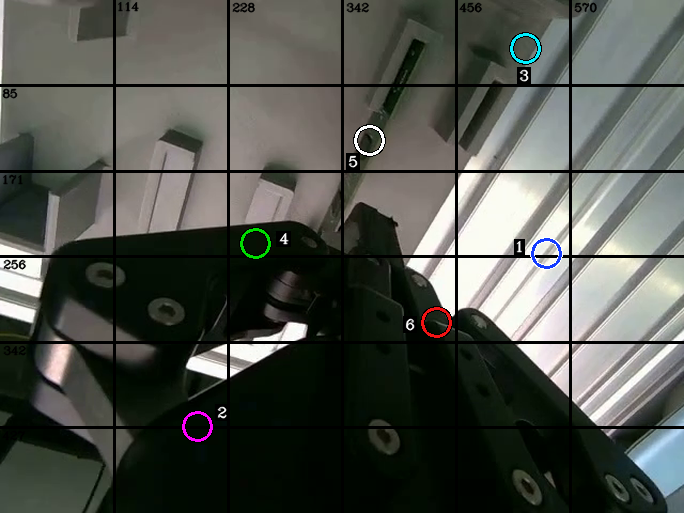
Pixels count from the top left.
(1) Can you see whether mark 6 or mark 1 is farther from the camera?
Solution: Mark 1 is farther.
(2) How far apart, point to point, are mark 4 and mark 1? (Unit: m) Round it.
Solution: It's about 0.19 metres.
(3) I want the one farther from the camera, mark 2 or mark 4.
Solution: Mark 4, I'd say.
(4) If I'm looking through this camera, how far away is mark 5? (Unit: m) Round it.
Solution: The camera is 0.19 metres from mark 5.
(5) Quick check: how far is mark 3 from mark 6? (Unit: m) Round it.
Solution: Looks like 0.14 metres.
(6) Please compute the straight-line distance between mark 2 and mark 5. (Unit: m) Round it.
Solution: Best guess: 0.15 metres.
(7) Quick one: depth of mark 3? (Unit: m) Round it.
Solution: Somewhere near 0.18 metres.
